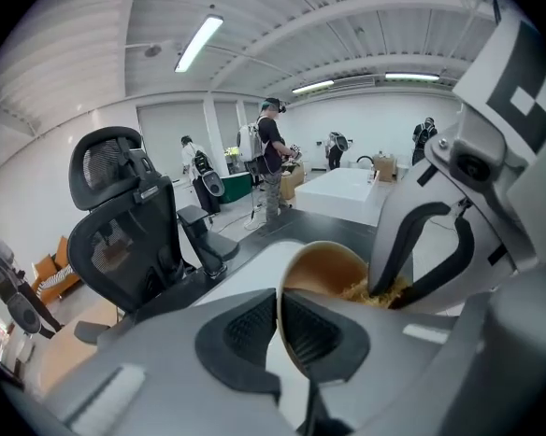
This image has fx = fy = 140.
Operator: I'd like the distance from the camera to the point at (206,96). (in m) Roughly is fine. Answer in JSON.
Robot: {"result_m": 2.6}
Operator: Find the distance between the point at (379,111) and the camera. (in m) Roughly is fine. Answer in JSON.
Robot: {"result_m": 2.7}
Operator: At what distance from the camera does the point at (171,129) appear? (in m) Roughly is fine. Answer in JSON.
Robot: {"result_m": 2.5}
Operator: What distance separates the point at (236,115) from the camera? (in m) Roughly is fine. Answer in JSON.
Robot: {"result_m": 3.4}
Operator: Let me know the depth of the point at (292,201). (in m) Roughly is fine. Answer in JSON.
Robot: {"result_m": 2.8}
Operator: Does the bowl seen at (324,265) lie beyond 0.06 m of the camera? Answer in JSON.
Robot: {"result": true}
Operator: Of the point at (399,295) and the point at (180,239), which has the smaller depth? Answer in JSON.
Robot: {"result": "point at (399,295)"}
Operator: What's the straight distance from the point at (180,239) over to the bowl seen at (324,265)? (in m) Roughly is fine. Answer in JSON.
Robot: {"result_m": 2.5}
